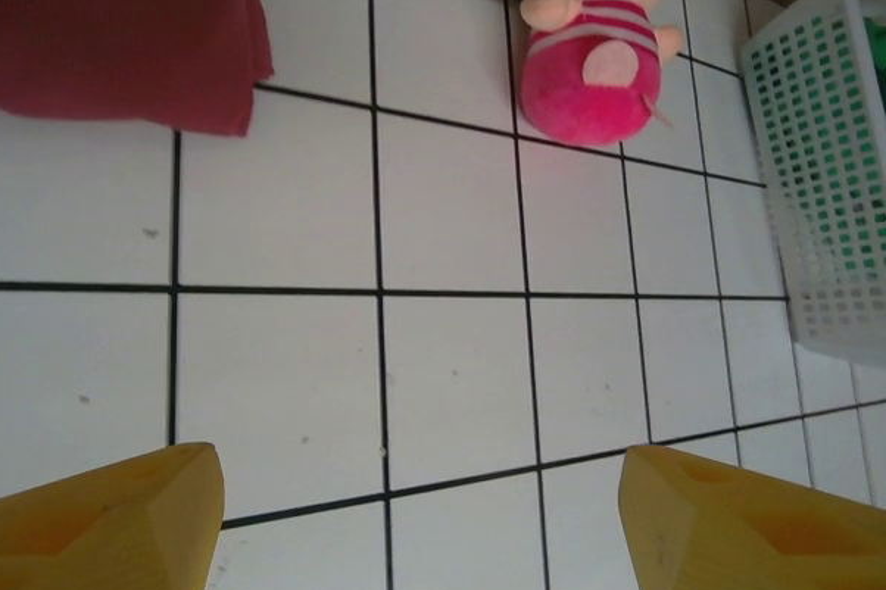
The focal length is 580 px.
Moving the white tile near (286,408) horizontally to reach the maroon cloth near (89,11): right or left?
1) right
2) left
2) left
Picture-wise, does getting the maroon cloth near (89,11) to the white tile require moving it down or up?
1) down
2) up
1) down
